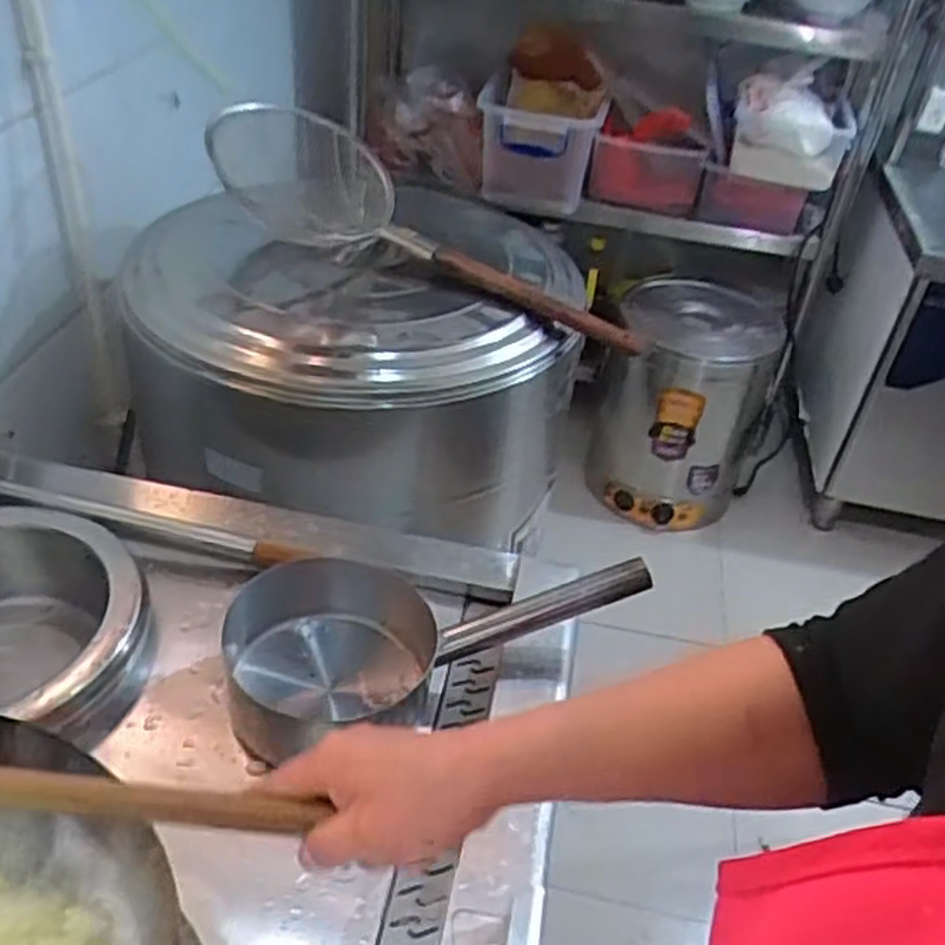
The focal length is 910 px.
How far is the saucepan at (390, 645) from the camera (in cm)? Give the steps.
Edge pixels: (228, 693), (645, 563)
True span ≈ 39.4 cm
Apparent span = sqrt((645 - 228)^2 + (693 - 563)^2) = 437 px
Depth = focal length * true span / apparent span = 910 * 39.4 / 437 = 82.0 cm
